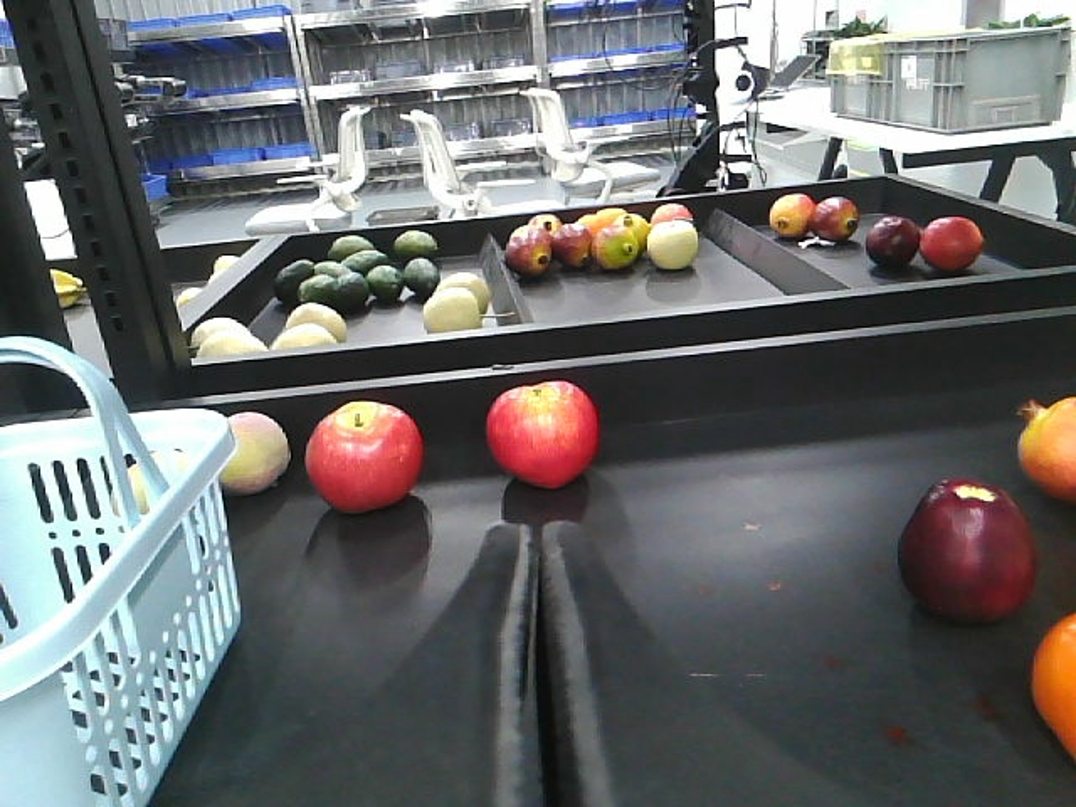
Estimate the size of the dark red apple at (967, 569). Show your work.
True span: about 8.5 cm
Edges: (967, 479), (967, 622)
Span in pixels = 622 - 479 = 143 px
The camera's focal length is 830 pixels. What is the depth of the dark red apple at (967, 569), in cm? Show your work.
Depth = focal length * true span / span in pixels = 830 * 8.5 / 143 = 49.3 cm
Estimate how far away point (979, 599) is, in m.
0.490
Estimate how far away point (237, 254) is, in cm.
159.2
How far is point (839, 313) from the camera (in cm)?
92.9
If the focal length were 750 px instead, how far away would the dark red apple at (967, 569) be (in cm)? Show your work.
Depth = focal length * true span / span in pixels = 750 * 8.5 / 143 = 44.6 cm
